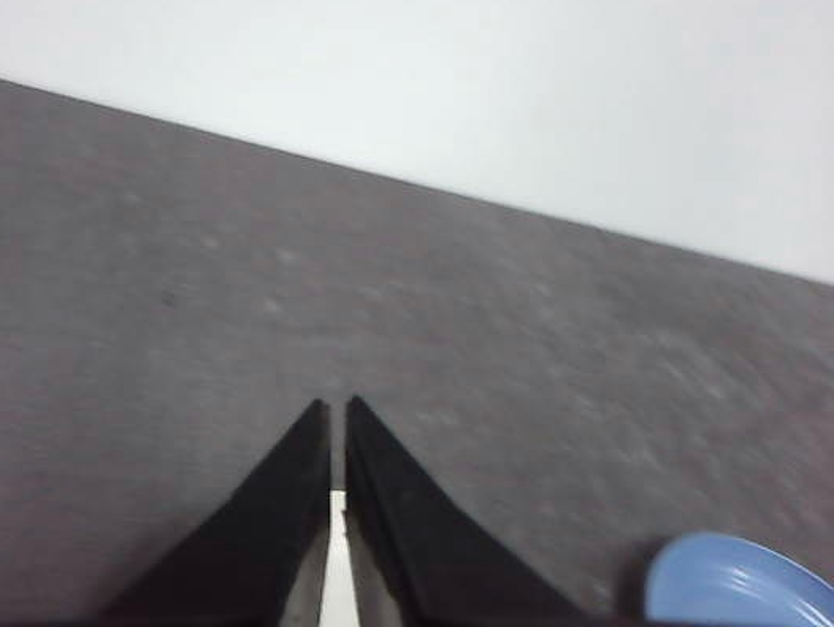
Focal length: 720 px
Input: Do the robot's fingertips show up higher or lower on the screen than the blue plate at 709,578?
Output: Higher.
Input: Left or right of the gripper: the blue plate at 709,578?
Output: Right.
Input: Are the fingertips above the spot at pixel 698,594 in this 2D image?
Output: Yes.
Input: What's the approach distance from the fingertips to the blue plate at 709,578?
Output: 245 millimetres.
